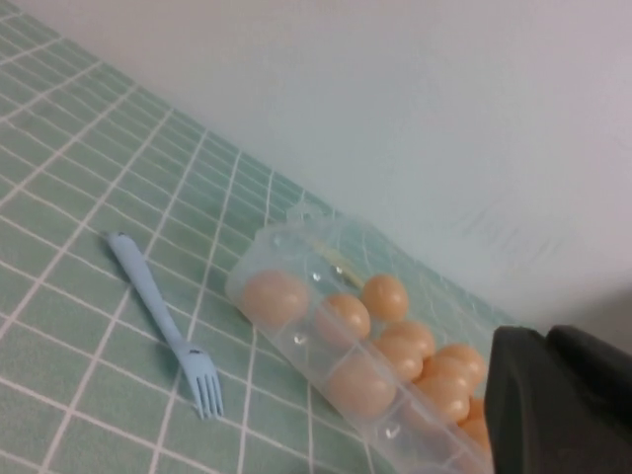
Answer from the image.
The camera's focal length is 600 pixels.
What's the depth of the surface at [194, 311] in this frame? Report lengths in inches. Answer in JSON. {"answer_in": 16.3}
What's the depth of the surface at [271, 257] in this frame? Report lengths in inches. Answer in JSON. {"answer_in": 16.6}
In this picture, how far from the camera is the surface at [115, 424]? Report lengths in inches. Answer in JSON. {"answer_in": 11.9}
What's the spatial distance between the surface at [115, 424] and the surface at [321, 337]? Report lengths in inches. Answer in JSON. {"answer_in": 5.8}
Give me the range from the camera to the surface at [546, 131]. Report lengths in inches. Answer in JSON. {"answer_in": 29.6}
What distance is the surface at [321, 337] from the camera at? Report lengths in inches. Answer in JSON. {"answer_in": 15.9}
